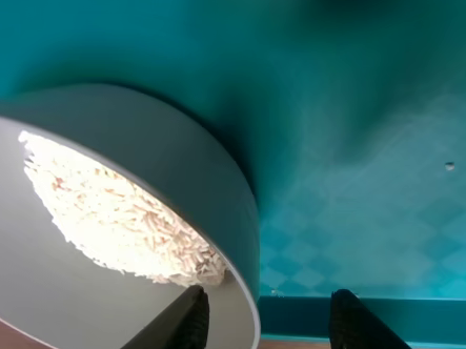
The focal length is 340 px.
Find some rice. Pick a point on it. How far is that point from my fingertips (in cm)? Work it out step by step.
Where the fingertips would meet: pixel (267, 304), depth ≈ 9.5 cm
Rice: pixel (112, 219), depth ≈ 13.3 cm
Forward = object depth - fingertip depth = 13.3 - 9.5 = 3.8 cm
Right of the fingertips ≈ -6.1 cm
Down from the fingertips ≈ -2.0 cm
Distance = sqrt(forward^2 + right^2 + down^2) = sqrt(3.8^2 + (-6.1)^2 + (-2.0)^2) = 7.5 cm
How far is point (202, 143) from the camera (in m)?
0.10
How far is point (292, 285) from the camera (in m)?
0.16
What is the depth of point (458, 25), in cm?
8.3
